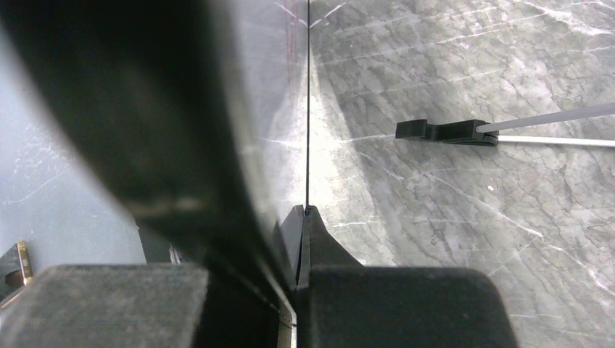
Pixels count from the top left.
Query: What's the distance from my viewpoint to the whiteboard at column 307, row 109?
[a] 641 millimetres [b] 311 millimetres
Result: b
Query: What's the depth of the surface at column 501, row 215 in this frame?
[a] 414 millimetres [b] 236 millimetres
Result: b
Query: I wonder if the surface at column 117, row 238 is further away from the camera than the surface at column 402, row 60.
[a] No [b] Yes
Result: b
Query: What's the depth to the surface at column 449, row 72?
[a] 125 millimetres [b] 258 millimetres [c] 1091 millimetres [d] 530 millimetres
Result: b
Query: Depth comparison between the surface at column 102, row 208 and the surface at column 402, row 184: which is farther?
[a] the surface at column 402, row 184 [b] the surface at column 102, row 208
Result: b
